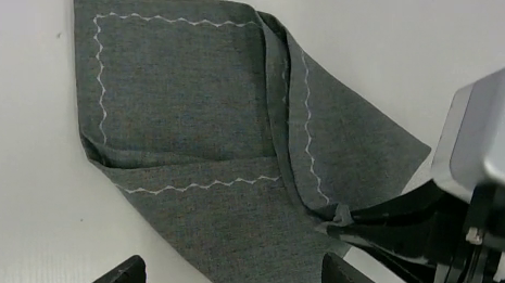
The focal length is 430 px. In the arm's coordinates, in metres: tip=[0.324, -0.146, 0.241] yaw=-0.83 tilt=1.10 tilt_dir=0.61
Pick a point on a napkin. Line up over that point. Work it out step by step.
Napkin: pixel (196, 106)
Spot straight below the gripper: (167, 279)
Offset right in the image ≈ 0.021 m
Offset up in the image ≈ 0.157 m
Image right, in the arm's axes = (cos(yaw), sin(yaw)) = (cos(-0.83), sin(-0.83)) = (0.675, -0.738)
Image up, in the arm's axes = (-sin(yaw), cos(yaw)) = (0.738, 0.675)
Move = offset right × image right + offset up × image up = 0.021 × (0.675, -0.738) + 0.157 × (0.738, 0.675) = (0.130, 0.090) m
Target = tip + move = (0.324, -0.146) + (0.130, 0.090) = (0.454, -0.056) m
Length of the move = √(0.130² + 0.090²) = 0.158 m
Lined up before moving (within 0.02 m)? 0.158 ≥ 0.02, so no
